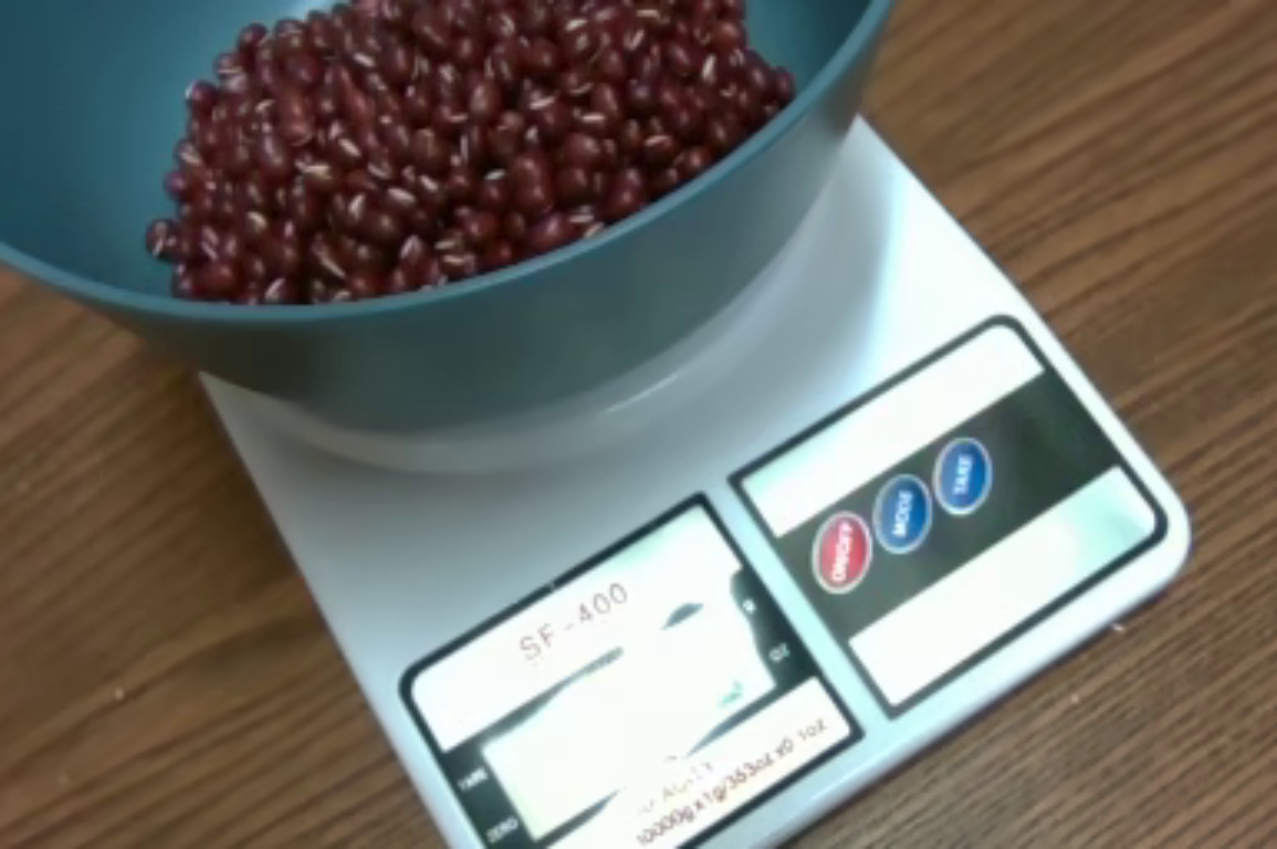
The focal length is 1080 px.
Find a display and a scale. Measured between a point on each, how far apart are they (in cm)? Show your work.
Display: at (631, 708), depth ≈ 19.8 cm
Scale: at (681, 591), depth ≈ 20.4 cm
Difference in the image plane ≈ 2.3 cm
Depth difference = 20.4 - 19.8 = 0.6 cm
Distance = √(difference in the image plane² + depth difference²) = √(2.3² + 0.6²) = 2.4 cm
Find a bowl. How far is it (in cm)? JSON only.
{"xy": [18, 67], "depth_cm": 18.7}
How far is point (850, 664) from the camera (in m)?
0.20
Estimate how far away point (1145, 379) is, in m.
0.24
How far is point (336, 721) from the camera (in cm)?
21.8
